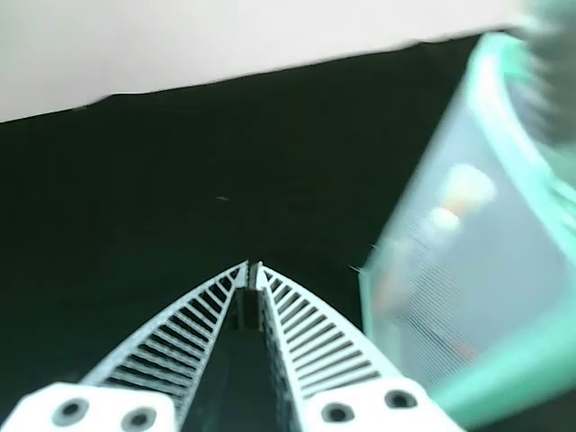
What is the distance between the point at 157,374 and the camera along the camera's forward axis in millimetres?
89

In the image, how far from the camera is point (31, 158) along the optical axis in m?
0.406

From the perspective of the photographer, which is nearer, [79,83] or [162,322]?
[162,322]

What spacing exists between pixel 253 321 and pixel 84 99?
1.354 feet

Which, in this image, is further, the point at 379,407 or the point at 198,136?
the point at 198,136

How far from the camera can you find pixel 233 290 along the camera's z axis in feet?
0.409

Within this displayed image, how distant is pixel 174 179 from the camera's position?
389 millimetres

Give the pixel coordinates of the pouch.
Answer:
[467,262]

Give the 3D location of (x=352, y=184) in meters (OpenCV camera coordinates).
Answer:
(0.070, -0.026, 0.386)

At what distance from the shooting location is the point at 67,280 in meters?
0.332

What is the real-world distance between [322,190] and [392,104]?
143mm

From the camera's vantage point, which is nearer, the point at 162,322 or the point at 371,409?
the point at 371,409

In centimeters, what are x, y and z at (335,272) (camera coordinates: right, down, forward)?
(4.8, 5.1, 34.5)

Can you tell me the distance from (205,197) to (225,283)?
25.5 centimetres

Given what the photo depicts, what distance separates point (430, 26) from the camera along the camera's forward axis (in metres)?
0.529

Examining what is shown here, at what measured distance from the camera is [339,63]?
0.481 metres

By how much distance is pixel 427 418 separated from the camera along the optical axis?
72 millimetres

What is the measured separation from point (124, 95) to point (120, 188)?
0.133 m
